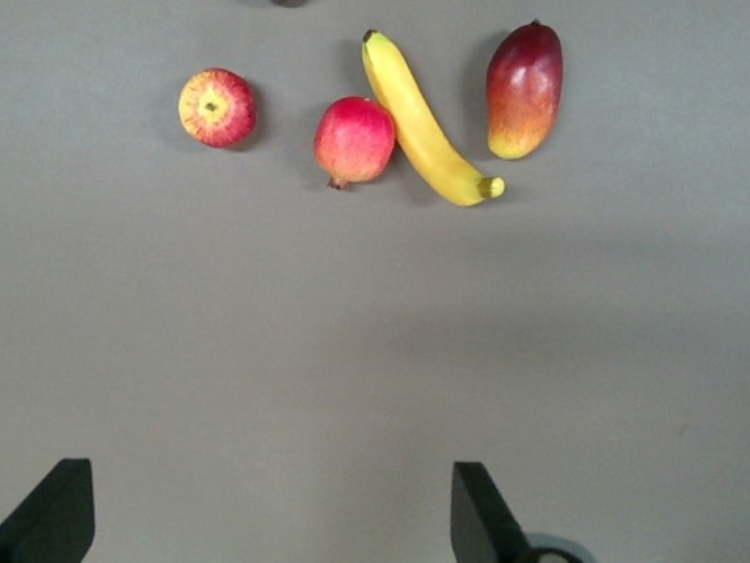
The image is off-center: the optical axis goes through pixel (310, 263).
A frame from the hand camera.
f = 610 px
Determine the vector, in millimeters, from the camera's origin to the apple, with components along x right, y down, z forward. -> -83, -142, 551
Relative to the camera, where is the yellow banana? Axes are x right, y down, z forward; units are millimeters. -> 109, -134, 571
